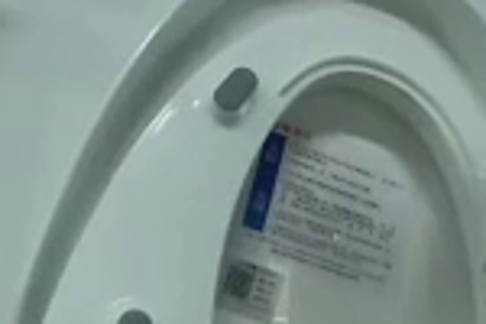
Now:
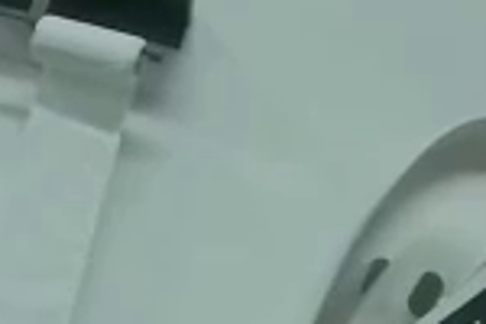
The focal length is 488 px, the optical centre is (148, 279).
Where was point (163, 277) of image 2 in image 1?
[26, 141]
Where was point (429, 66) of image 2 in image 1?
out of view
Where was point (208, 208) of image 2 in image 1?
[66, 70]
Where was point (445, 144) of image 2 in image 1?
out of view
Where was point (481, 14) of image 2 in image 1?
out of view
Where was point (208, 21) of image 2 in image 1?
out of view
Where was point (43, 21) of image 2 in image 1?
out of view
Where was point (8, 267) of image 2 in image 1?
out of view
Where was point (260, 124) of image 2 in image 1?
out of view
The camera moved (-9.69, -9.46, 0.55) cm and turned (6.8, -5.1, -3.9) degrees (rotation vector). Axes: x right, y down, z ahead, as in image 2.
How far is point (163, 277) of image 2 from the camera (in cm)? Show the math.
Match in image 1: (26, 141)
Lens distortion: too large to triangulate
Depth by eye ≈ 54.6 cm
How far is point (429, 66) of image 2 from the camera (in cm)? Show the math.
Match in image 1: out of view, so can't triangulate
Depth by eye ≈ 50.3 cm
